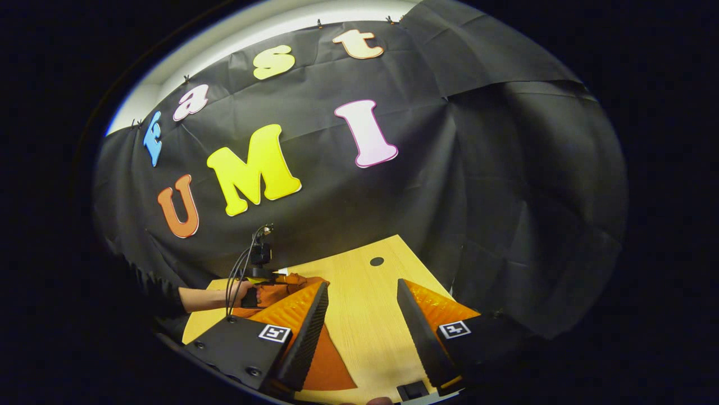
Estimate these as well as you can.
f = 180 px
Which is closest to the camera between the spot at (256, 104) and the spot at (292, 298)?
The spot at (292, 298)
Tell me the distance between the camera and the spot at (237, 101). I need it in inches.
20.9 inches
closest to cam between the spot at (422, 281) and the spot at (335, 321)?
The spot at (335, 321)
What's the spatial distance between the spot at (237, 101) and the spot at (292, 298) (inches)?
35.4 inches
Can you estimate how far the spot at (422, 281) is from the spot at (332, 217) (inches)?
17.3 inches
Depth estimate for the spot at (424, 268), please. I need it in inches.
21.6 inches
